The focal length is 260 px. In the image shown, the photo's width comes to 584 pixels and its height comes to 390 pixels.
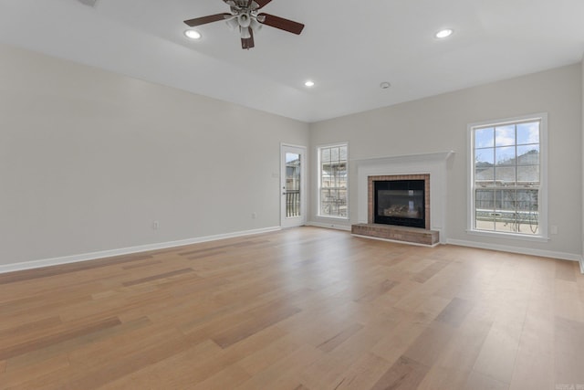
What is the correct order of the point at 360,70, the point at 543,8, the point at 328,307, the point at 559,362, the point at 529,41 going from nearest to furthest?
the point at 559,362
the point at 328,307
the point at 543,8
the point at 529,41
the point at 360,70

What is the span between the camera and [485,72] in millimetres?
4129

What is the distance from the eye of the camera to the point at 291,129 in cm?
671

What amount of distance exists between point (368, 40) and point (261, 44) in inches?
57.8

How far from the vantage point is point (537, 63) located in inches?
149

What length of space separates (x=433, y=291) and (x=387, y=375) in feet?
4.80

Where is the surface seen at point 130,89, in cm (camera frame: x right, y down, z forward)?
(-256, -167, 416)

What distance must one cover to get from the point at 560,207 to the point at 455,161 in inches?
60.9

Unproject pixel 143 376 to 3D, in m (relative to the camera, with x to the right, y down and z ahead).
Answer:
(-0.82, 1.01, 1.45)

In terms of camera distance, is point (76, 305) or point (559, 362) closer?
point (559, 362)

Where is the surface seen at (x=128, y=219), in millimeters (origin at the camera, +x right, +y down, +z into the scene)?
(-2609, 392, 4176)

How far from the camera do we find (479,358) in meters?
1.60

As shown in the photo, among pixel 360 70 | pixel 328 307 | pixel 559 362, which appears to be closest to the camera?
pixel 559 362

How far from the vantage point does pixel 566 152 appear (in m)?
3.75

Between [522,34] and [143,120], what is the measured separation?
5.48 metres

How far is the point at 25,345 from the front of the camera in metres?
1.76

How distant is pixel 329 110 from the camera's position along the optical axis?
20.7ft

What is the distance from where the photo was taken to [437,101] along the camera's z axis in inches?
194

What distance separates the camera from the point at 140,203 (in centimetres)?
430

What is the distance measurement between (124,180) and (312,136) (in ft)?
15.1

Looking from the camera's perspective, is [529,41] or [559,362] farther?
[529,41]

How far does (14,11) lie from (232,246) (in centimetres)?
399

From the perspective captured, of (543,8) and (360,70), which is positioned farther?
(360,70)
